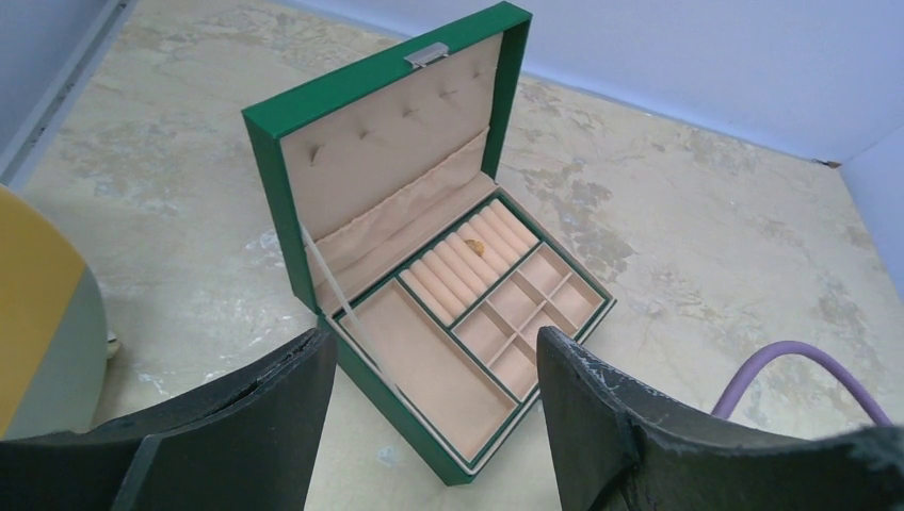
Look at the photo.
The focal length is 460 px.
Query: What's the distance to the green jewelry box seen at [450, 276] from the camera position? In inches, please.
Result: 16.2 inches.
